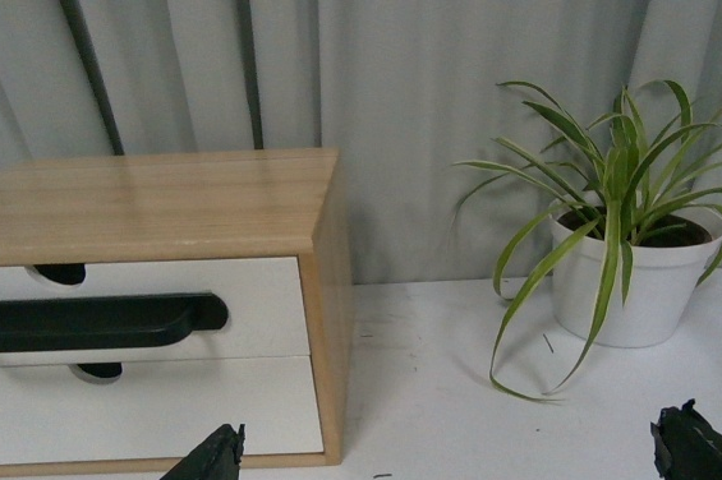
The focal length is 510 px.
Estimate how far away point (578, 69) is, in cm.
58.6
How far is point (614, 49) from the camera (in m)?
0.58
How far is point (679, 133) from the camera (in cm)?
46.0
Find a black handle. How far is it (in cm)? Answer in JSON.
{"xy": [119, 322], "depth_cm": 32.7}
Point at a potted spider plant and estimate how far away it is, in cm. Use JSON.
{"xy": [642, 235], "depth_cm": 58.0}
